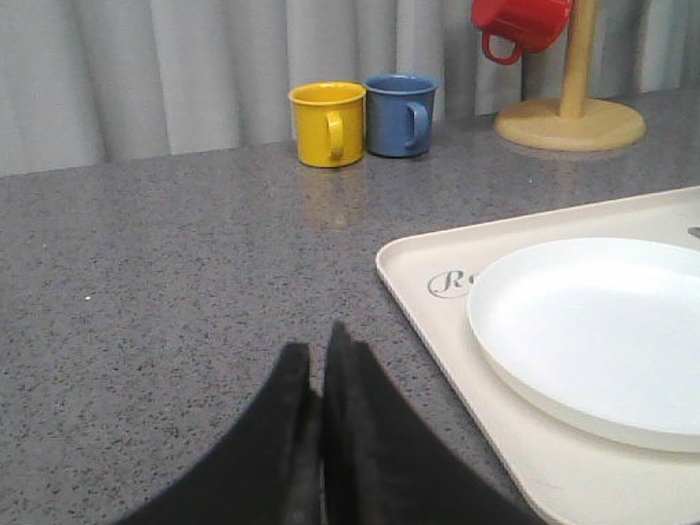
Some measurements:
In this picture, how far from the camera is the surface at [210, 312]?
442 mm
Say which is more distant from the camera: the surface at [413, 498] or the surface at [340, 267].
the surface at [340, 267]
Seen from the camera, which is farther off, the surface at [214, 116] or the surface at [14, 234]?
the surface at [214, 116]
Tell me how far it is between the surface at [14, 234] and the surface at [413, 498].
571 mm
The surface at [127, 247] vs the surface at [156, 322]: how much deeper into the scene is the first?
97 mm
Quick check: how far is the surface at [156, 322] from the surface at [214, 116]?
336 mm
